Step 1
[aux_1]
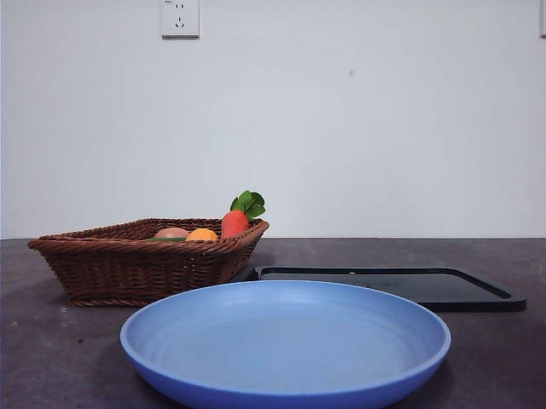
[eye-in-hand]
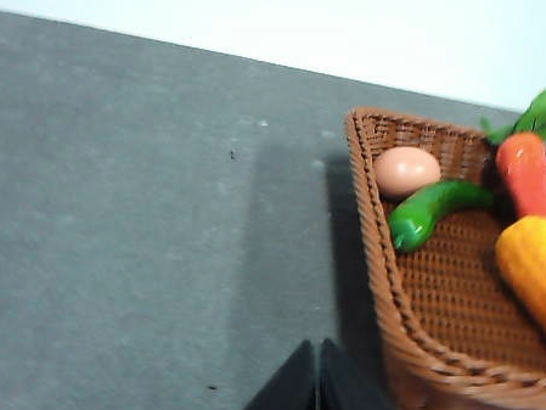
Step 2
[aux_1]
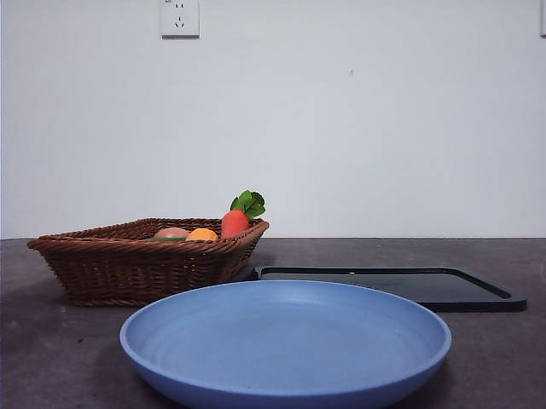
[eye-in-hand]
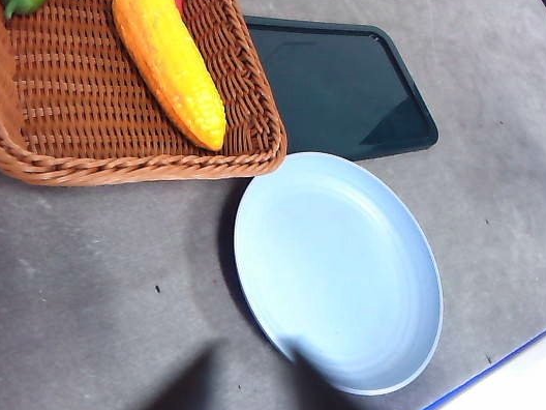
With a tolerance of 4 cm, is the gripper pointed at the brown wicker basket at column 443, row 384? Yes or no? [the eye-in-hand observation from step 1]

no

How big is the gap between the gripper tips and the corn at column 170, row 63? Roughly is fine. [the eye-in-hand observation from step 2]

26 cm

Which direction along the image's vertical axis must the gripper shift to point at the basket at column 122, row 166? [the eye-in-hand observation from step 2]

up

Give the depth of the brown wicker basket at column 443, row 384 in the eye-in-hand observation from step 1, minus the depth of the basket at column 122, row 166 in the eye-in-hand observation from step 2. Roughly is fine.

-5 cm

